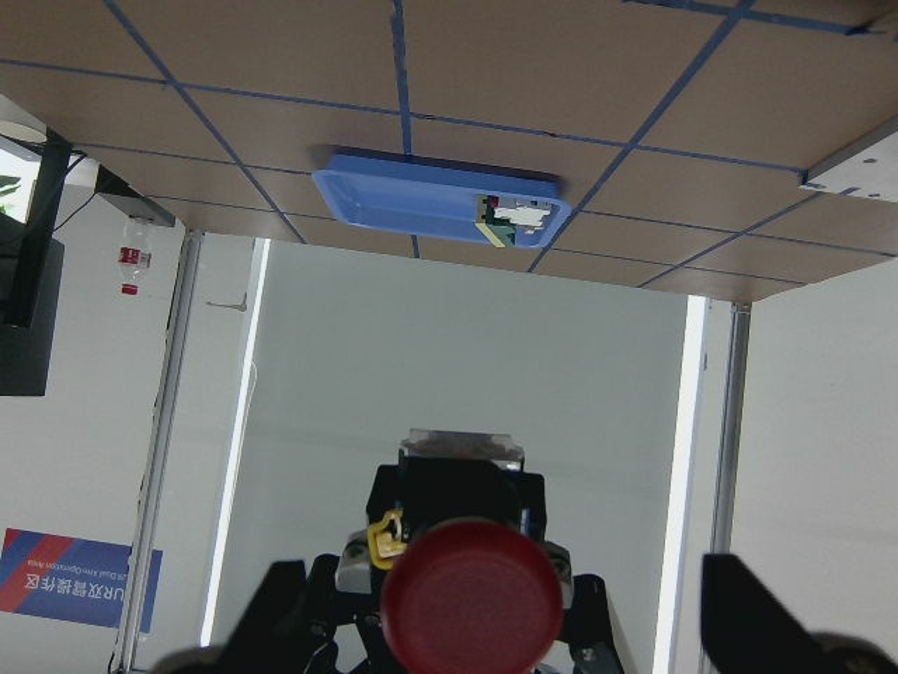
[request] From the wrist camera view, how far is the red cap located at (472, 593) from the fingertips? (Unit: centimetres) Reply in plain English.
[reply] The distance separating the red cap located at (472, 593) from the fingertips is 3.1 cm.
